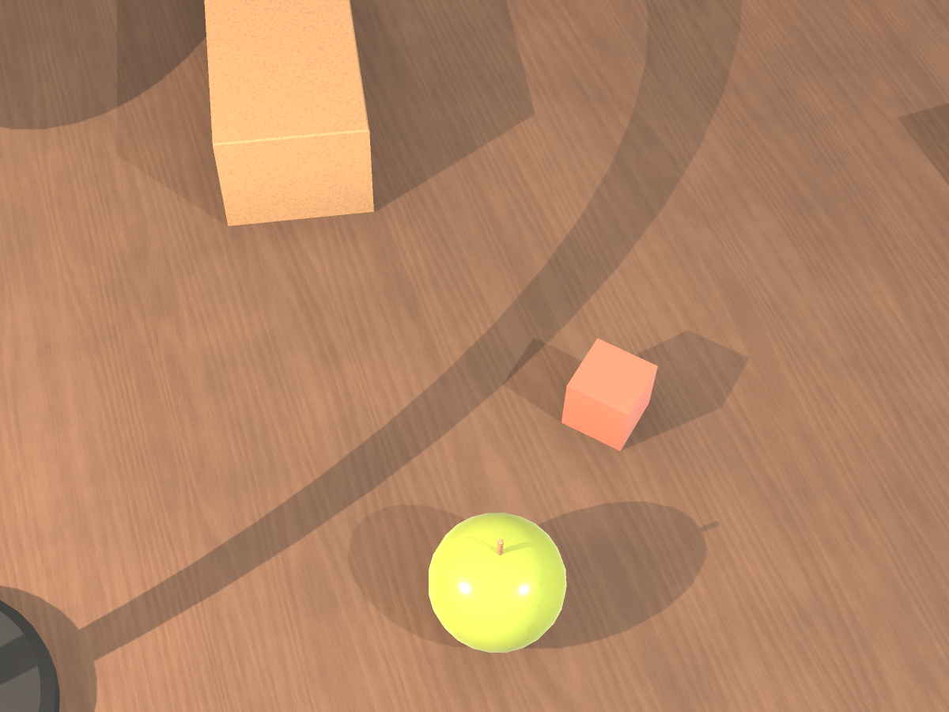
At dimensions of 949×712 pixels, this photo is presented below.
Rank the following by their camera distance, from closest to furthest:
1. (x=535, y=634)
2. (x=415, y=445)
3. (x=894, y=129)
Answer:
(x=535, y=634) < (x=415, y=445) < (x=894, y=129)

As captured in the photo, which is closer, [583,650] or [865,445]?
[583,650]

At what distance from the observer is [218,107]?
694mm

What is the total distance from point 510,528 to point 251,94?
0.281 metres

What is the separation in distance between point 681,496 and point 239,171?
28.1cm

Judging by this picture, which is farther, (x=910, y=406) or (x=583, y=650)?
(x=910, y=406)

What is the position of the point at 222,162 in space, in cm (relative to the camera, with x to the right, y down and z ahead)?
(-13.0, -10.0, 69.0)

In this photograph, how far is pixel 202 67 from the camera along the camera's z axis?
802 millimetres

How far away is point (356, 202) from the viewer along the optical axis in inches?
28.75

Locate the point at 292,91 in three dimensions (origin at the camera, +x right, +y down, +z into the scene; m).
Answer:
(-0.096, -0.139, 0.702)

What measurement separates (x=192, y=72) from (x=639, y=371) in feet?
1.124

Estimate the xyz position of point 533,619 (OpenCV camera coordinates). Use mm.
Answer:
(25, 110, 559)

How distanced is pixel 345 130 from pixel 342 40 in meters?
0.068

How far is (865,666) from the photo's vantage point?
1.946 ft

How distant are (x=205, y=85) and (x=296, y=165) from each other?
130mm

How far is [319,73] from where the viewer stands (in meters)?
0.710

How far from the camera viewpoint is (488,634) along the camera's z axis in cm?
55.8

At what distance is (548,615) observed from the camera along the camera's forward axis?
564 millimetres

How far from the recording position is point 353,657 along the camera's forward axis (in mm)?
590

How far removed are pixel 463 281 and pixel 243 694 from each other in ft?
0.815

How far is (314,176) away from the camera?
27.88 inches

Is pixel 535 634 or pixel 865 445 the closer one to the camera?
pixel 535 634

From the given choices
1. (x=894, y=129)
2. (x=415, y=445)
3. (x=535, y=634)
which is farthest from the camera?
(x=894, y=129)
